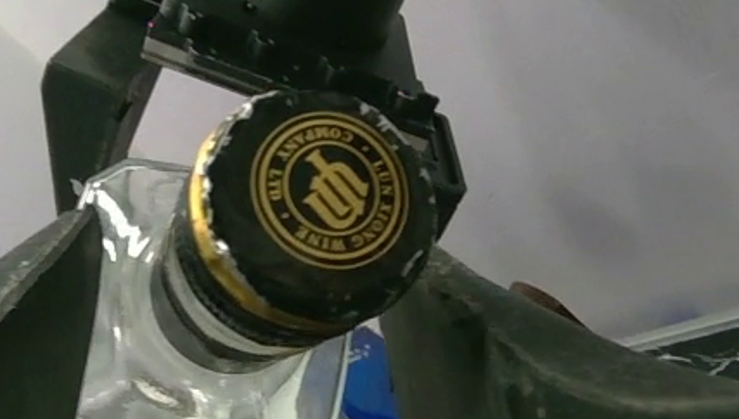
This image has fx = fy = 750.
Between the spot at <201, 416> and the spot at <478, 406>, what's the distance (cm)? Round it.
About 9 cm.
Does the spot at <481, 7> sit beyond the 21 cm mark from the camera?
yes
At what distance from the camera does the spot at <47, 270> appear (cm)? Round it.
Looks like 11 cm.
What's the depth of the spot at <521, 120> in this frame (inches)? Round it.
Roughly 23 in.
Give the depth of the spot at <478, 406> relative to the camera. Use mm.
Approximately 88 mm.
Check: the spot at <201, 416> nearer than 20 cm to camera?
yes
